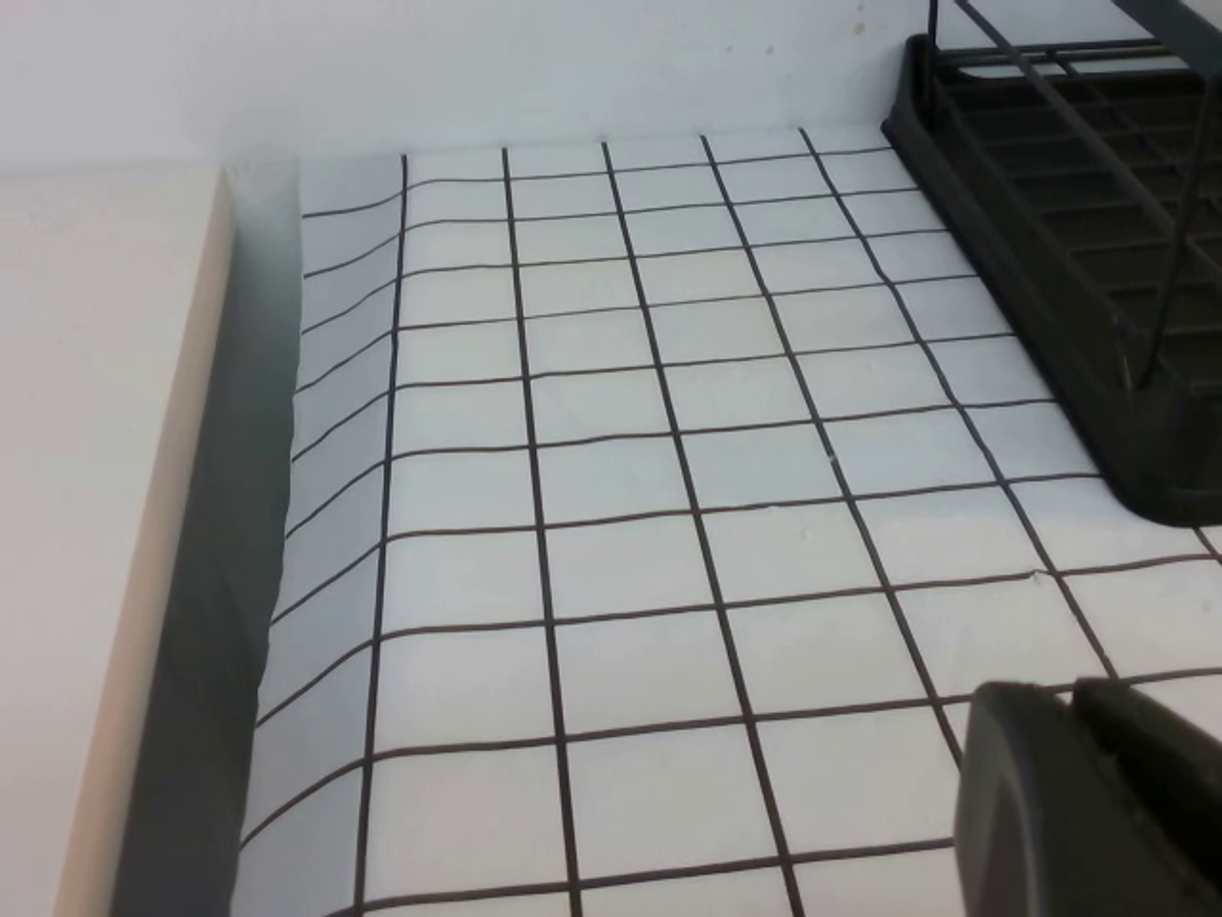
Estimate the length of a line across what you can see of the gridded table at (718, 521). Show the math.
True size ≈ 29.4 cm
Opposite edges: (289, 524), (1141, 520)
Size in the image = √((1141 − 289)² + (524 − 520)²) = 852 px
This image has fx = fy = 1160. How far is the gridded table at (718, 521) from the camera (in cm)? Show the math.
Depth = focal length × true size ÷ size in the image = 1160 × 29.4 ÷ 852 = 40.0 cm
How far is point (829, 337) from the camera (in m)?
0.475
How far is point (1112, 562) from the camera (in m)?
0.385
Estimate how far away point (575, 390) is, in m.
0.450
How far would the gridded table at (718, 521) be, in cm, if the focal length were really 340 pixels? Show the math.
Depth = focal length × true size ÷ size in the image = 340 × 29.4 ÷ 852 = 11.7 cm
